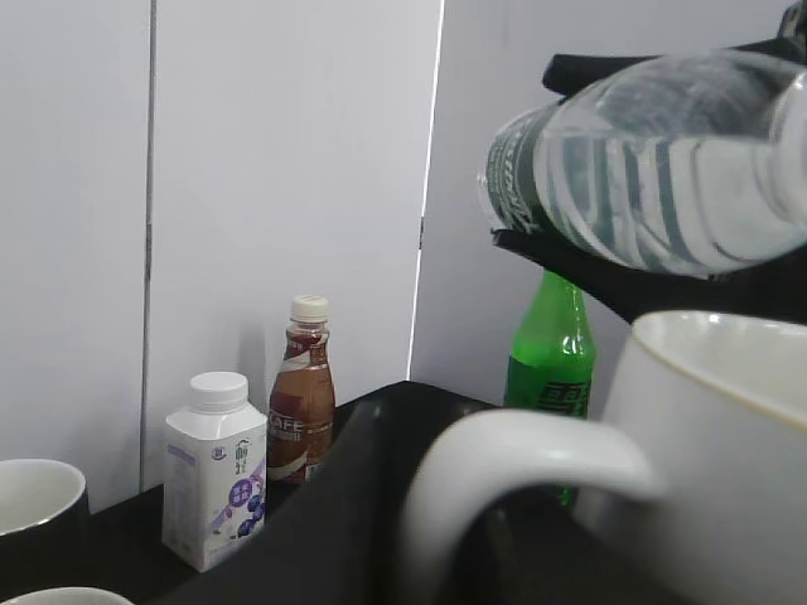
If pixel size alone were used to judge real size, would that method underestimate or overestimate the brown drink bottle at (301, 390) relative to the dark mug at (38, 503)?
underestimate
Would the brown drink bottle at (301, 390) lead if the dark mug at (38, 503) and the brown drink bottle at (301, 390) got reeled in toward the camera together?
no
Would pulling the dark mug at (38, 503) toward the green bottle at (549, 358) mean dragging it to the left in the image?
no
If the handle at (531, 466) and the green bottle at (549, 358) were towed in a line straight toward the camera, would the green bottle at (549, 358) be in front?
no
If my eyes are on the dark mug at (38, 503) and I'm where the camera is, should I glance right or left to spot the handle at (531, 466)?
right
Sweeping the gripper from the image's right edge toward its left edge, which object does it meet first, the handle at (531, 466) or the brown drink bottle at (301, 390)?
the handle
